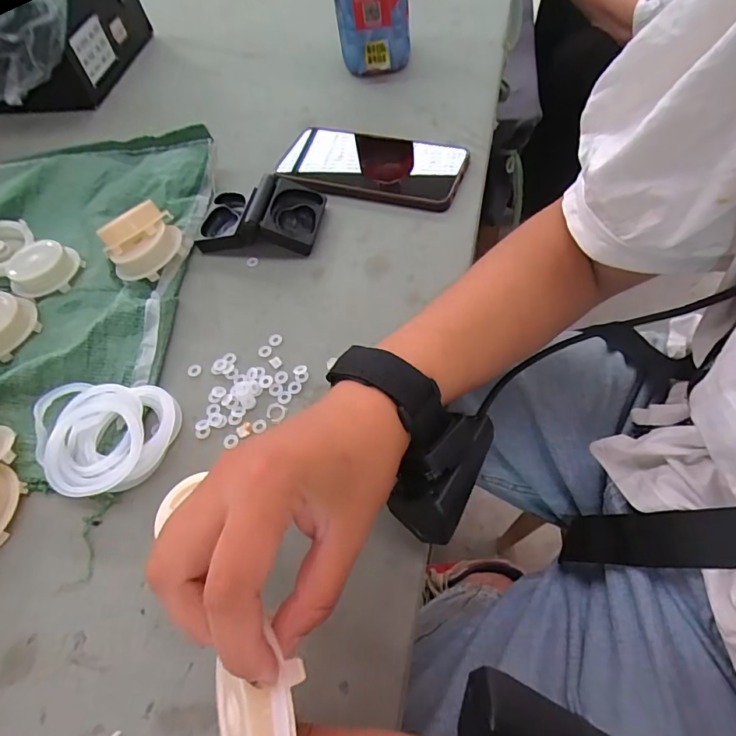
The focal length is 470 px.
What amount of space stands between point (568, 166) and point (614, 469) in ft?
2.680

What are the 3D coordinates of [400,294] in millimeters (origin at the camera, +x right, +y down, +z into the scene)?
(25, -56, 348)

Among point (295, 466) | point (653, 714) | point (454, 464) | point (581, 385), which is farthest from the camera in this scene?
point (581, 385)

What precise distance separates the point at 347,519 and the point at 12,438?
0.248 m

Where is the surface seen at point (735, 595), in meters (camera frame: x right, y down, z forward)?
(0.194, 0.120, 0.244)

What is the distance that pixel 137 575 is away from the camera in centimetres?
25.9

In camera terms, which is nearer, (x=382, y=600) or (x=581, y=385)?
(x=382, y=600)

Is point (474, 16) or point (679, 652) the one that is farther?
point (474, 16)

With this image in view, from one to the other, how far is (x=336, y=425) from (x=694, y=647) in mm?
254

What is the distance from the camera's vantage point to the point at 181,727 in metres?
0.222

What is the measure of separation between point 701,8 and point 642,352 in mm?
247

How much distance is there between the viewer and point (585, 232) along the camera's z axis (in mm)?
264

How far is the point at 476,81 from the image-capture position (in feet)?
1.563

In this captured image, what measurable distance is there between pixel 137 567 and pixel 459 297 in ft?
0.770

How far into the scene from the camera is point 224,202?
1.327ft

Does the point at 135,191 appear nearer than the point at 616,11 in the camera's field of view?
Yes

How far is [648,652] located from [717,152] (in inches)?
10.72

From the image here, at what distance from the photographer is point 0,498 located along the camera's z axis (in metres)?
0.280

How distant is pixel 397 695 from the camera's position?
21.8cm

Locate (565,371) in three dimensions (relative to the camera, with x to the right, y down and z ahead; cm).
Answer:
(15.9, 0.2, 37.3)

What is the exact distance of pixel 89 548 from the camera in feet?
0.891

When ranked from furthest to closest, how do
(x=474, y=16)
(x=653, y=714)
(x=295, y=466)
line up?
(x=474, y=16), (x=653, y=714), (x=295, y=466)

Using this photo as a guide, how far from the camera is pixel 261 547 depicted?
0.156 meters
